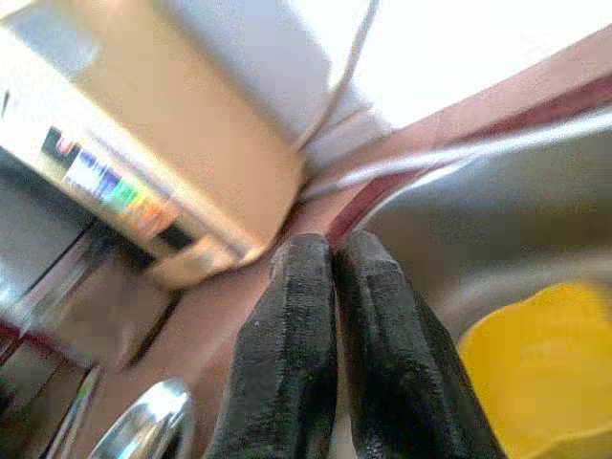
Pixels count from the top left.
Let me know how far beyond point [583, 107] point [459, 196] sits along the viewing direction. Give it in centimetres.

8.2

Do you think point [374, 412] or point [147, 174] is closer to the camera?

point [374, 412]

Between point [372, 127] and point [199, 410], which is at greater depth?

point [372, 127]

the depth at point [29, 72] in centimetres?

28.0

